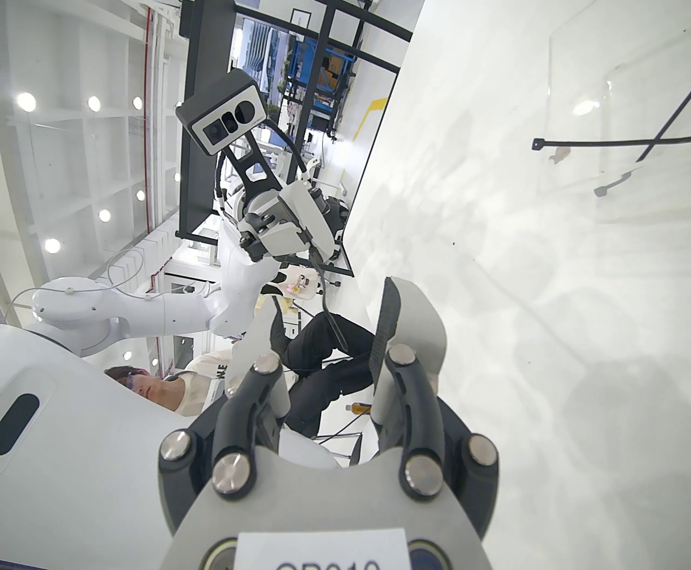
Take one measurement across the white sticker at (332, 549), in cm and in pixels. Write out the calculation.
Actual size ≈ 3.3 cm
Edge pixels: (237, 549), (407, 549)
Size in pixels = 407 - 237 = 170 px
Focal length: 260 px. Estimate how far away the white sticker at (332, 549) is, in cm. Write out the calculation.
Distance from the camera = focal length * actual size / size in pixels = 260 * 3.3 / 170 = 5.0 cm
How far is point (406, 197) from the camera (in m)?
0.352
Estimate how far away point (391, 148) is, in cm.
43.0
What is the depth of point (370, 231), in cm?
45.5
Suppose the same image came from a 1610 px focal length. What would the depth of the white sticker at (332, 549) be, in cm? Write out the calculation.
Distance from the camera = focal length * actual size / size in pixels = 1610 * 3.3 / 170 = 31.3 cm
